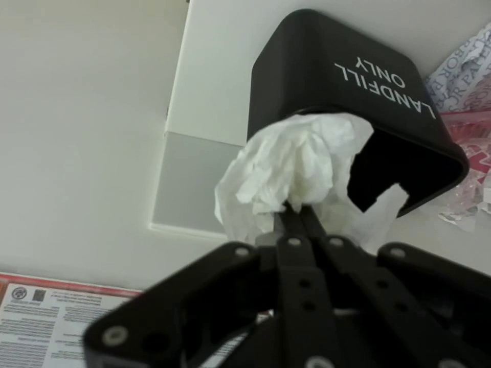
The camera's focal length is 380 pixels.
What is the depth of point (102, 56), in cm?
58.9
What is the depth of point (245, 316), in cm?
12.3
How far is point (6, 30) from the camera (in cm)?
56.6
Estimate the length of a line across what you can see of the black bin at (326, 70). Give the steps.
Physical span ≈ 23.6 cm
Edge pixels: (260, 54), (459, 181)
Span in the image = sqrt((459 - 260)^2 + (181 - 54)^2) = 236 px
